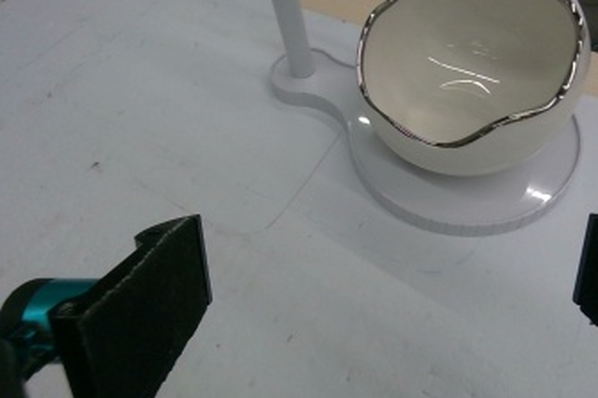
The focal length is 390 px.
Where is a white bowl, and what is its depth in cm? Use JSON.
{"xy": [473, 65], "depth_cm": 27.8}
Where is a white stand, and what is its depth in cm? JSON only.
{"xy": [477, 206], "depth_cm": 25.5}
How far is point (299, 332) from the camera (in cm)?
23.7
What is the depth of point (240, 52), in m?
0.370
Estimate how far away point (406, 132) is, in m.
0.217
